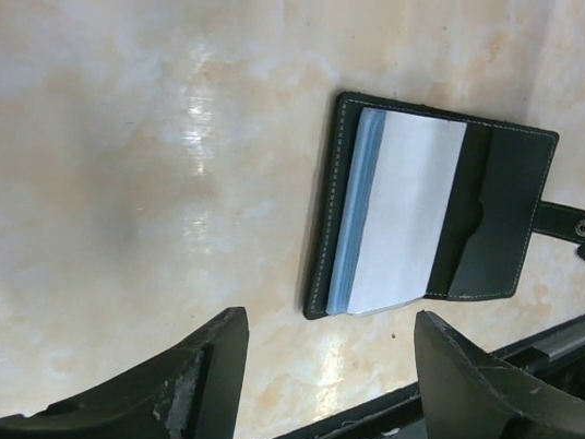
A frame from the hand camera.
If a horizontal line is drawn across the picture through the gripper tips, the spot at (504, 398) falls below it.
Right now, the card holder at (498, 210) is 167mm from the gripper tips.
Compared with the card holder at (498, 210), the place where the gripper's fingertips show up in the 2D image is lower.
